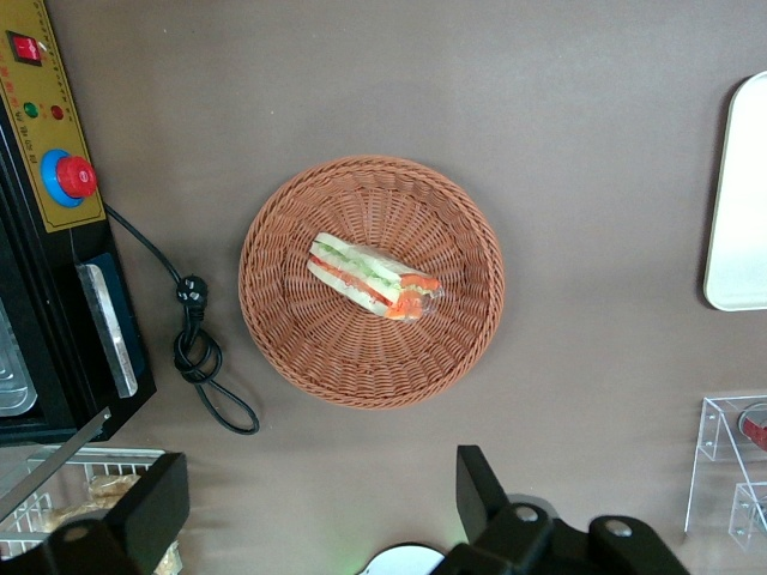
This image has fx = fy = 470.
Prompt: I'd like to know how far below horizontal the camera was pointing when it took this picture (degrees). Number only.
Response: 74

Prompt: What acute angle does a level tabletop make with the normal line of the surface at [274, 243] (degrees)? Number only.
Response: 34

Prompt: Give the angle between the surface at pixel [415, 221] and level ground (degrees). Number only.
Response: 6

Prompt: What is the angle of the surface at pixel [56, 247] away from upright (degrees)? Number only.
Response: 1

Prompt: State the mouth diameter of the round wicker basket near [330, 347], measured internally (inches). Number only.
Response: 10.8

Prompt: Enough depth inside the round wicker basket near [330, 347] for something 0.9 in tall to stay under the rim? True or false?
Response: True.

